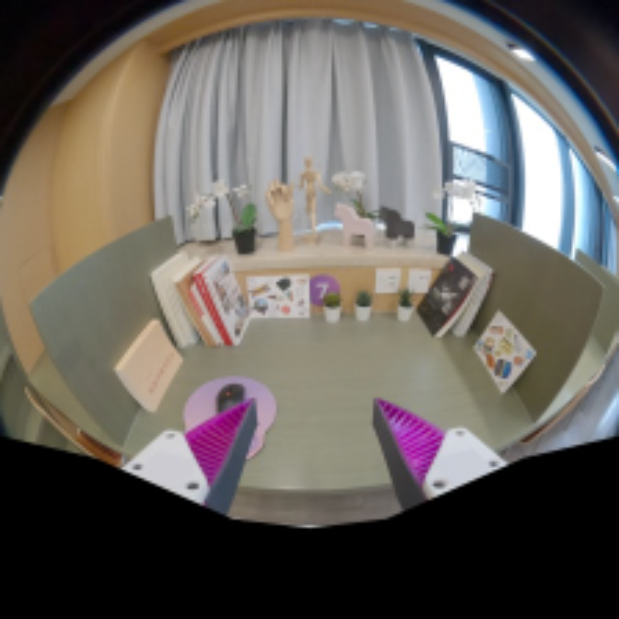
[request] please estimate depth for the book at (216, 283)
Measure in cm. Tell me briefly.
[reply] The book at (216, 283) sits about 65.4 cm away.
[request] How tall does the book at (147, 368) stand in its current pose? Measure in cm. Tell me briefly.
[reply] I'd say 14.5 cm.
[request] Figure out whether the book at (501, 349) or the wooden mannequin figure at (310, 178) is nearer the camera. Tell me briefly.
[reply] I'd say the book.
